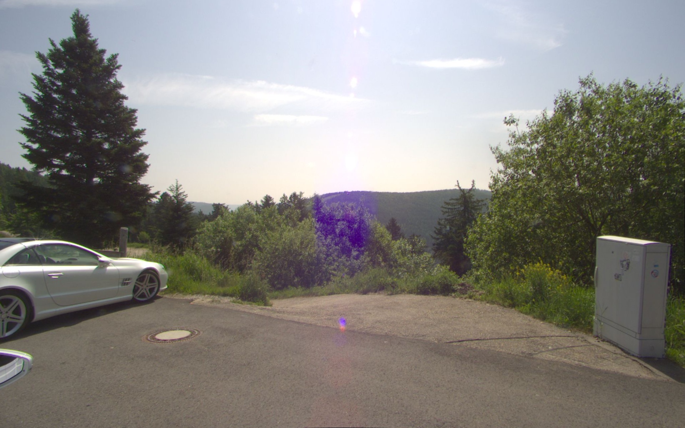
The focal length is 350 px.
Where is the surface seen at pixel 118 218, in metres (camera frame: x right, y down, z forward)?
(-11.05, -0.11, 17.25)

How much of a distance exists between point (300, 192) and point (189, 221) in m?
9.81

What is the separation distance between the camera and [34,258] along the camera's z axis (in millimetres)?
6214

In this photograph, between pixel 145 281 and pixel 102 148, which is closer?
pixel 145 281

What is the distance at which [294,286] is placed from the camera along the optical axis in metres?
14.4

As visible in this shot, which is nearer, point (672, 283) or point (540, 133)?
point (672, 283)

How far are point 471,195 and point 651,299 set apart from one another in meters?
61.6

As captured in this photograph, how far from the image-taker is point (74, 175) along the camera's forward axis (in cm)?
1797

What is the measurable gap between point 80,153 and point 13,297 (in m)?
15.2

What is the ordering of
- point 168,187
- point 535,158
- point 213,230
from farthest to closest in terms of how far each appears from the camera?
point 168,187, point 213,230, point 535,158

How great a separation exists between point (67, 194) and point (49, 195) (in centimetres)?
67

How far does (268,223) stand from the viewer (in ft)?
78.7

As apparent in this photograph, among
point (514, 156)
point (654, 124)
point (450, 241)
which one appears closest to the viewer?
point (654, 124)

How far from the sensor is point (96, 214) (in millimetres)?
16426

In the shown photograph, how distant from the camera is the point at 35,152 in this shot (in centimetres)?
1594

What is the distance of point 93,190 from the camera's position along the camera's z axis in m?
16.7

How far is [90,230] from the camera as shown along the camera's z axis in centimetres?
1666

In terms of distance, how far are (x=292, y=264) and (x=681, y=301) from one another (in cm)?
1246

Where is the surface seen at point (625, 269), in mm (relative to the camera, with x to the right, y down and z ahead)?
(3483, 585, 4322)

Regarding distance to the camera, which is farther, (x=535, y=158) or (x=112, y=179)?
(x=112, y=179)

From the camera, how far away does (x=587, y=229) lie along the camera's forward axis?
972 centimetres

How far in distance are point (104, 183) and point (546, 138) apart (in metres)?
22.1

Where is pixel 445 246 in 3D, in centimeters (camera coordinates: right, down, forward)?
(1605, 386, 5497)
